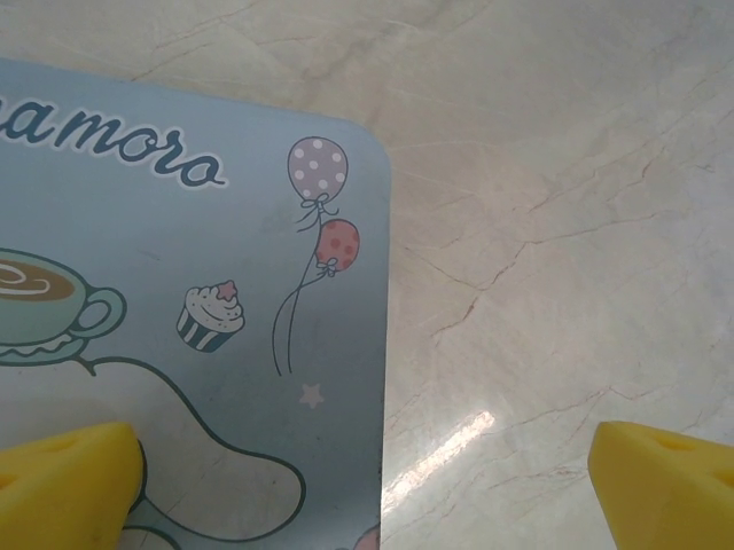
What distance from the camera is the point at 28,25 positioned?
16.4cm

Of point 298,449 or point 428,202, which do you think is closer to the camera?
point 298,449

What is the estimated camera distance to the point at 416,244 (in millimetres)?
202

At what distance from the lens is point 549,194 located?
0.749ft

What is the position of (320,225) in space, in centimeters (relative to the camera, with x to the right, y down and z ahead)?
(-1.0, -1.3, 11.1)

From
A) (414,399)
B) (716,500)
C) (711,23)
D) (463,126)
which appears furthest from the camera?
(711,23)

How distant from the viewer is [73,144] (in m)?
0.096

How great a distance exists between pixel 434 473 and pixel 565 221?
140mm

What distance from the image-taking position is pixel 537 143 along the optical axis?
0.752ft

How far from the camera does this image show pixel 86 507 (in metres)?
0.077

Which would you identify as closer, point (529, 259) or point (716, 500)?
point (716, 500)

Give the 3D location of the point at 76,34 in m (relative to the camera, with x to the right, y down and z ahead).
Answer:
(-0.107, -0.091, 0.168)

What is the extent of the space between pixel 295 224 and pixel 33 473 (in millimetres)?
68

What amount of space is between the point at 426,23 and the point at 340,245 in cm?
16.0

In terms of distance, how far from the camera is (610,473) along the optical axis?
3.42 inches

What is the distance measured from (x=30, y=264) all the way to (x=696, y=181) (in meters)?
0.320

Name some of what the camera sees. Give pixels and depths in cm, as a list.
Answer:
- lid (172,298): 9.9 cm

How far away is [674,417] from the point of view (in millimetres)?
238
